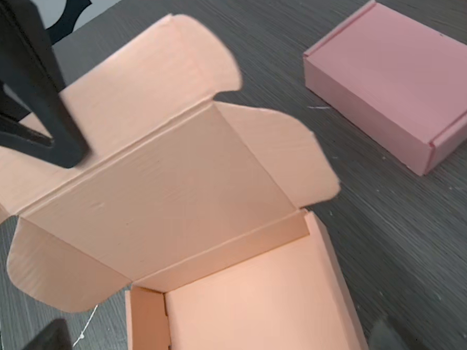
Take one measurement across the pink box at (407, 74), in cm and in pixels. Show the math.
Real size ≈ 11.0 cm
Edge pixels: (363, 131), (440, 33)
Apparent size = √((440 - 363)² + (131 - 33)²) = 125 px
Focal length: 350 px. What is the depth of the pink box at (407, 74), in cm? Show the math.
Distance from the camera = focal length · real size / apparent size = 350 · 11.0 / 125 = 30.8 cm
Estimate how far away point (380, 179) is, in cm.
31.0
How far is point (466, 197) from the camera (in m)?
0.282
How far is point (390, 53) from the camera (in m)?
0.333
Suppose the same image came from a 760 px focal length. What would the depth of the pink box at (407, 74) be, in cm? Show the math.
Distance from the camera = focal length · real size / apparent size = 760 · 11.0 / 125 = 66.9 cm
